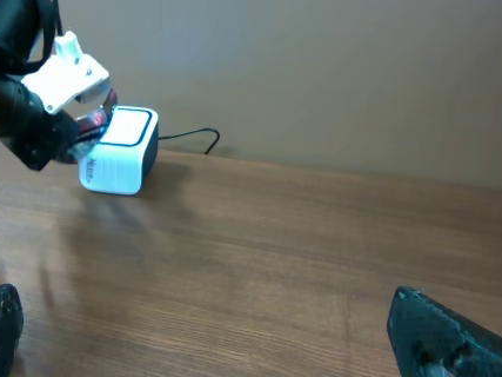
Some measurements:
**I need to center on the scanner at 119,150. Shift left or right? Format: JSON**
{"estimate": "left"}

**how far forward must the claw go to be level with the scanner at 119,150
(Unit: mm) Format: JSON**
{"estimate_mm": 397}

